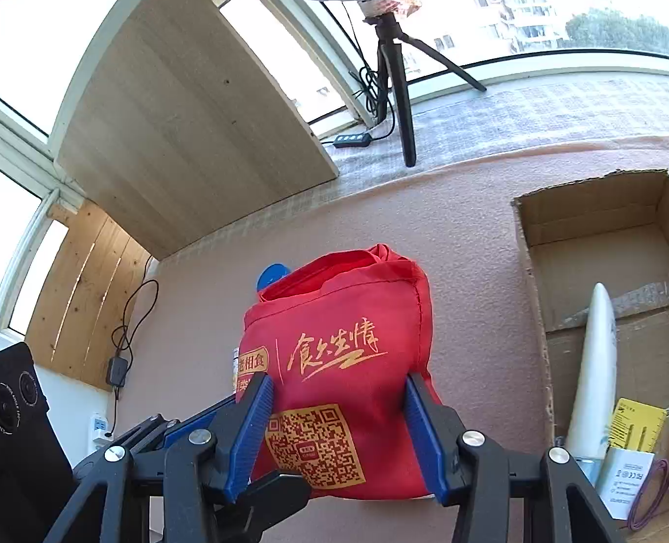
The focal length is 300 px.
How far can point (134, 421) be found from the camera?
0.447m

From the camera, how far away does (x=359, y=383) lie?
0.103 m

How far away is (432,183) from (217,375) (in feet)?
1.185

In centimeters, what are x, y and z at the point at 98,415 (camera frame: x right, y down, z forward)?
(-59.1, 33.8, 51.6)

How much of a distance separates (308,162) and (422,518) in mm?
436

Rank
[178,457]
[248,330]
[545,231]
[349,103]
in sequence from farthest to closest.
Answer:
[349,103]
[545,231]
[248,330]
[178,457]

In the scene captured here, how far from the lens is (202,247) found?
57.5 cm

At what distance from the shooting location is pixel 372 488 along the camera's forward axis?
0.307 ft

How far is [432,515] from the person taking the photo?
16.4 cm

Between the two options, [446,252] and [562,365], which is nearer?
[562,365]

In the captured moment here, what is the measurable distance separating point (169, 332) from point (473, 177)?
0.549 metres

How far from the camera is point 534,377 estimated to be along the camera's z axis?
17.8 centimetres

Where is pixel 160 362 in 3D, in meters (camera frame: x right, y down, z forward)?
(-0.322, 0.160, 0.473)

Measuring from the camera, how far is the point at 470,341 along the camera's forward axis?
0.724 ft

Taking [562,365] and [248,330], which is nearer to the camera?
[248,330]

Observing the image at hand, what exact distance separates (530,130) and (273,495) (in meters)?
0.413

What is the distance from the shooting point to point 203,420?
0.418 ft

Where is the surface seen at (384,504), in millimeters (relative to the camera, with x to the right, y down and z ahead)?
(41, 185, 187)

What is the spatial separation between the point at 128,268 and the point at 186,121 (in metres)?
0.511

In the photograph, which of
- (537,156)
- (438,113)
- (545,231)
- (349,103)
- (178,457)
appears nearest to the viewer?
(178,457)

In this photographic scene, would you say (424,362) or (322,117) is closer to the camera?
(424,362)

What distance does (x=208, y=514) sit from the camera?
0.046m

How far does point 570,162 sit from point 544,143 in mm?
44
